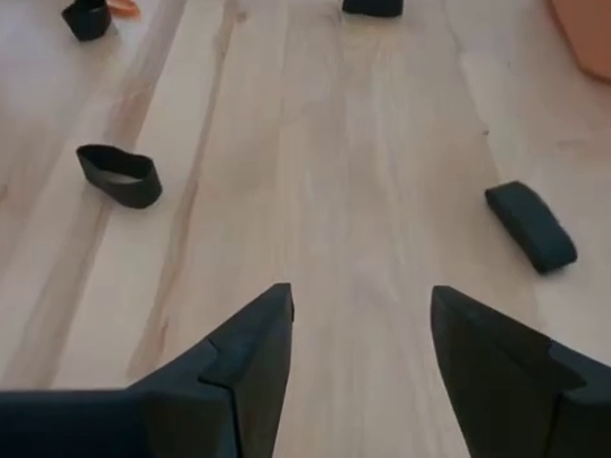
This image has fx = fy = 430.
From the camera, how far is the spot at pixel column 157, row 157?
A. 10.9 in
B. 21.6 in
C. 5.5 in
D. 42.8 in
A. 10.9 in
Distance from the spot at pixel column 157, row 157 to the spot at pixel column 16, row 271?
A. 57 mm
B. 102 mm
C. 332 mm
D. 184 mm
B. 102 mm
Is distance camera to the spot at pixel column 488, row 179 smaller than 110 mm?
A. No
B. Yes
A. No
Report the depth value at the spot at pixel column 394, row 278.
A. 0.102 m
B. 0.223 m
B. 0.223 m
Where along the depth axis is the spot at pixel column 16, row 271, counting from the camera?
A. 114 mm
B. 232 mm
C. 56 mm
B. 232 mm
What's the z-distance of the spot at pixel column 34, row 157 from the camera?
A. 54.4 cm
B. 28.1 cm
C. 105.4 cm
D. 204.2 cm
B. 28.1 cm
